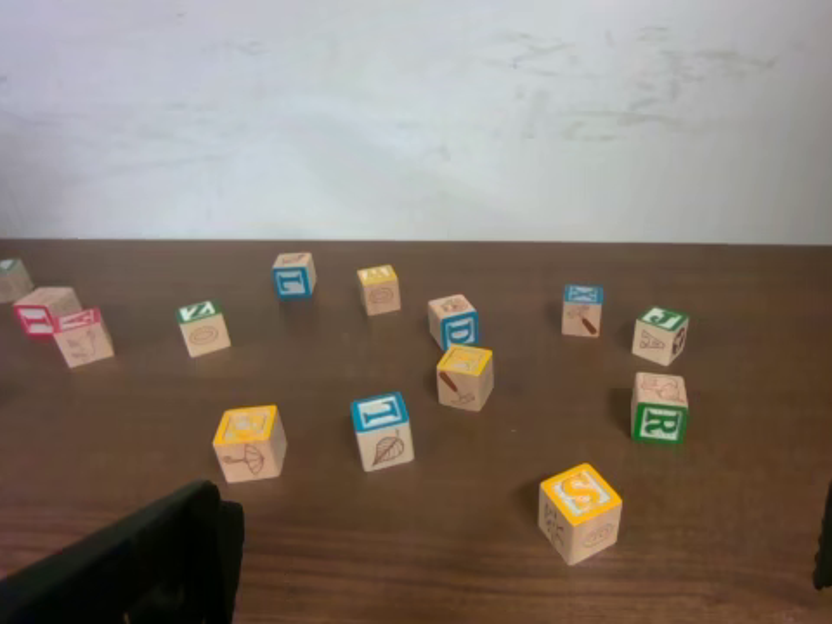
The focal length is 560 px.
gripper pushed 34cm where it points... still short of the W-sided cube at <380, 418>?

no

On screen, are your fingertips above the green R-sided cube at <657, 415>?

No.

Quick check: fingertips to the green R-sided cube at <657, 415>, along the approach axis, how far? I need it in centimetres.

I'd say 21cm.

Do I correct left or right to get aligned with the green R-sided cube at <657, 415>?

Right, as far as I can tell.

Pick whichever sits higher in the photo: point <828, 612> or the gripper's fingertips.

The gripper's fingertips are higher in the photo.

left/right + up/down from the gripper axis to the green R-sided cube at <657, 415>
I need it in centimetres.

Shift 9cm right and 13cm down.

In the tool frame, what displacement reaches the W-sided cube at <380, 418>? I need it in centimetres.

It's 7cm left, 12cm down and 19cm forward in the gripper's frame.

